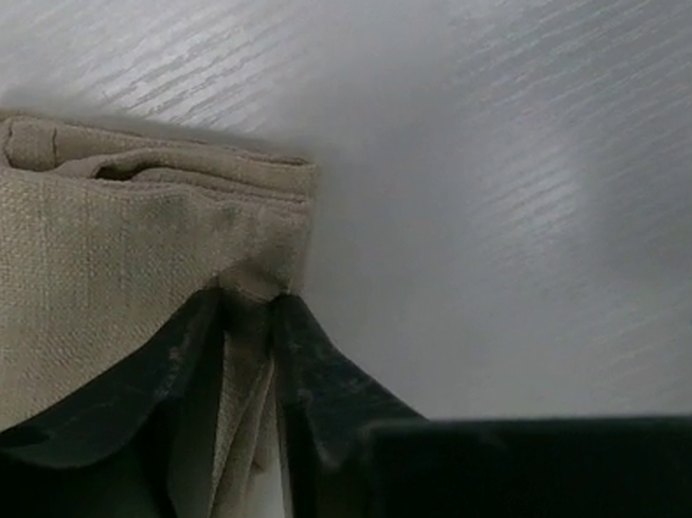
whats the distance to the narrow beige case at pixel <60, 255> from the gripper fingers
0.04 metres

